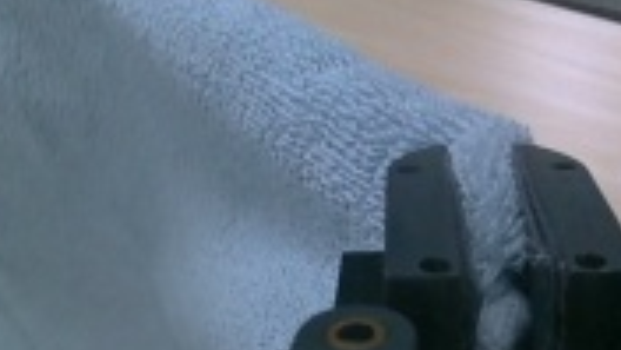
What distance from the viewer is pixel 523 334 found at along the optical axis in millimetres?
82

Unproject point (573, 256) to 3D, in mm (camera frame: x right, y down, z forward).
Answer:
(26, 8, 74)

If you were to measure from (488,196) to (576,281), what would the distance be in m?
0.023

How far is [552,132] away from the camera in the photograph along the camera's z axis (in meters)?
0.386

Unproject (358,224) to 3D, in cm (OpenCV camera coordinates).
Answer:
(0.7, 0.6, 10.2)

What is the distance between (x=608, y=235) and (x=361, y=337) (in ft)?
0.098

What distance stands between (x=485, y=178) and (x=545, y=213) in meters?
0.014

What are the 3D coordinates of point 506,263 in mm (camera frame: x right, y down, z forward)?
(23, 10, 87)

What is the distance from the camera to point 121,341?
0.299 m

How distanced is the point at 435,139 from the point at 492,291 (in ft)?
0.077

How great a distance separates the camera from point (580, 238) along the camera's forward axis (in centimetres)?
7.7

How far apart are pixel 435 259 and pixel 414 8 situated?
46.7 centimetres

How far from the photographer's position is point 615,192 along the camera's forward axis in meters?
0.342

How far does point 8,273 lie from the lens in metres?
0.338

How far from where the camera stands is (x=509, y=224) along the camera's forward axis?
90 mm

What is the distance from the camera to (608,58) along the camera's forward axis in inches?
16.54

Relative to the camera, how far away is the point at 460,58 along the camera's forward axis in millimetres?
458
